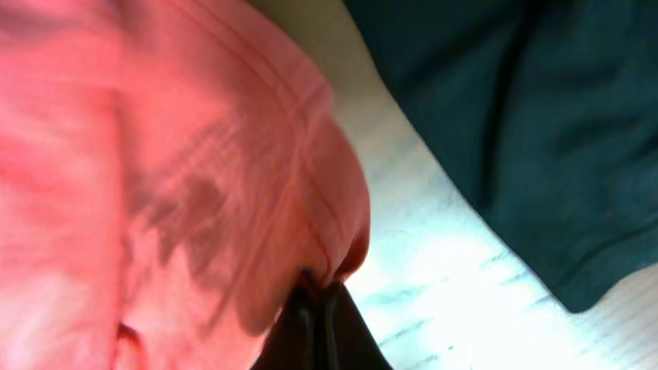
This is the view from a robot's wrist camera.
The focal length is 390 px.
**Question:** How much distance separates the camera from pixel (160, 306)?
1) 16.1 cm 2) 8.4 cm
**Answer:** 1)

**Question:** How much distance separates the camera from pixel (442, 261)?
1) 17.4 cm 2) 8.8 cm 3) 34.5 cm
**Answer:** 1)

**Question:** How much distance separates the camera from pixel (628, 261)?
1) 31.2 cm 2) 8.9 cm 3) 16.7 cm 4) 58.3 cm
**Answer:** 3)

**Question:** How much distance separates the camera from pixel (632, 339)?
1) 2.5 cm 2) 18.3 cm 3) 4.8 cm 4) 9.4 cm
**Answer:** 2)

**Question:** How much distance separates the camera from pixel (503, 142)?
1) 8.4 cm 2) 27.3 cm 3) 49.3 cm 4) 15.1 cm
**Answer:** 4)

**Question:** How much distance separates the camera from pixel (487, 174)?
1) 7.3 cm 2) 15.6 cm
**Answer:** 2)

